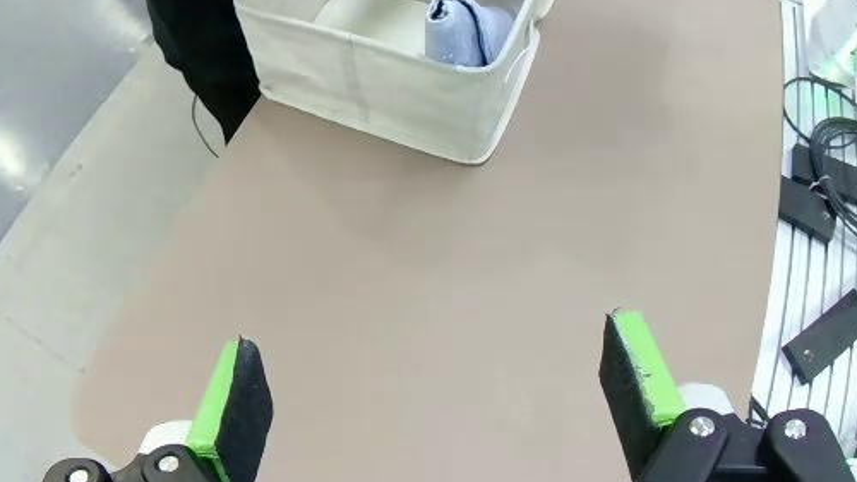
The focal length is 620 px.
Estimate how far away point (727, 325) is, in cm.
51.5
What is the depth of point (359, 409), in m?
0.511
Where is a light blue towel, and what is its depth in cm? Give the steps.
Location: (467, 33)
Opposite edges: (458, 64), (474, 1)
Span in pixels = √((474 - 458)² + (64 - 1)²) = 65 px
Actual span ≈ 5.7 cm
Distance = focal length · actual span / span in pixels = 620 · 5.7 / 65 = 54.4 cm
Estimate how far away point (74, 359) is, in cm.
144.0
